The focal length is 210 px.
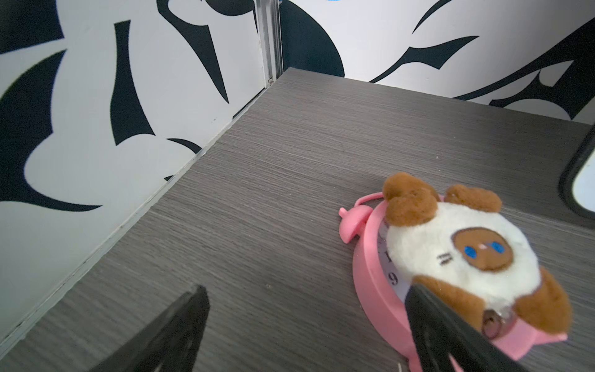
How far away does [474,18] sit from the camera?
31.5 cm

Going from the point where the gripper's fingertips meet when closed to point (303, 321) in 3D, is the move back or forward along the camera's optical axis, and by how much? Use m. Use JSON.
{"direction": "forward", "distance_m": 0.053}

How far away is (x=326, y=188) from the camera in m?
0.231

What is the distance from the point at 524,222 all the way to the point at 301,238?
8.63 inches

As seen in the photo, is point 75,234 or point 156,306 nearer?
point 156,306

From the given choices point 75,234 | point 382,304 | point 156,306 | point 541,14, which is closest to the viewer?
point 382,304

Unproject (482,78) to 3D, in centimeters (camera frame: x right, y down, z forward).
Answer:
(30.8, -16.2, 35.3)

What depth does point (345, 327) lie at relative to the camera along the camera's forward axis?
0.479 feet

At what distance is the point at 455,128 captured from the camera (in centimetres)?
30.6

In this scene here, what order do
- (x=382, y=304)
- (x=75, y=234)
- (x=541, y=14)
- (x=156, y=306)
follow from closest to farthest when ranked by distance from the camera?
(x=382, y=304) < (x=156, y=306) < (x=75, y=234) < (x=541, y=14)

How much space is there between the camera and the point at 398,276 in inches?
4.79

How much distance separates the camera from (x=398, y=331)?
122mm

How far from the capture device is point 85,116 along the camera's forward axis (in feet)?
0.655

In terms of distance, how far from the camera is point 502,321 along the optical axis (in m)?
0.106

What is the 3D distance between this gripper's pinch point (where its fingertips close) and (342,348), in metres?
0.075

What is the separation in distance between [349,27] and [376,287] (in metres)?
0.415

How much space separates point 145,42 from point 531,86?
1.828 ft

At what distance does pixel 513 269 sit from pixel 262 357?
0.149 m

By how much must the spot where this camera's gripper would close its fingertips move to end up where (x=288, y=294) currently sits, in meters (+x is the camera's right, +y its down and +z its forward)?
(-0.010, 0.032, 0.064)

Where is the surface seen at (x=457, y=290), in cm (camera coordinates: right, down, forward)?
(7.3, 4.8, 9.7)

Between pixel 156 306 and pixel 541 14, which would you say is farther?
pixel 541 14

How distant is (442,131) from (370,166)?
0.454 feet

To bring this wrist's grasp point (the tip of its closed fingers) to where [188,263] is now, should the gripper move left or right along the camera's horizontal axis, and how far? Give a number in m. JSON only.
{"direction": "left", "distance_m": 0.096}

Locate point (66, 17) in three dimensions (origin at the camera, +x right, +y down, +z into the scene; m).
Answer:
(-0.194, -0.126, 0.171)

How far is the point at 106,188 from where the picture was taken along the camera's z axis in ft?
0.768

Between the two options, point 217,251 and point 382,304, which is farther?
point 217,251

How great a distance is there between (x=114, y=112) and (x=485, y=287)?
333 millimetres
